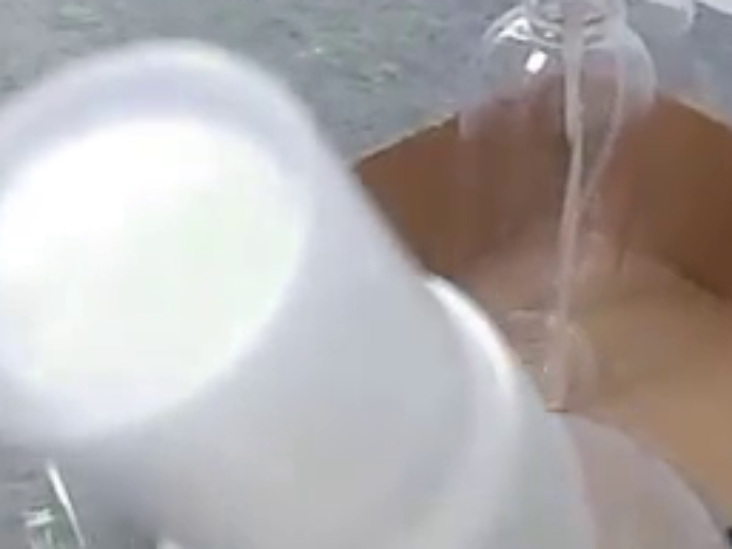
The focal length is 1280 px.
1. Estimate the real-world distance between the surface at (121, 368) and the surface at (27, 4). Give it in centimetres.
43.9 centimetres
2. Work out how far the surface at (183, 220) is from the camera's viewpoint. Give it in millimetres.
72 millimetres
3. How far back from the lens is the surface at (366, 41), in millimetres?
475 millimetres
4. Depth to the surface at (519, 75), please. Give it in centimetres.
29.3 centimetres
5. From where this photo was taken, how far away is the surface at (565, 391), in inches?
12.9 inches
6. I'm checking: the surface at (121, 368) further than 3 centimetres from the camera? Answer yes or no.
yes
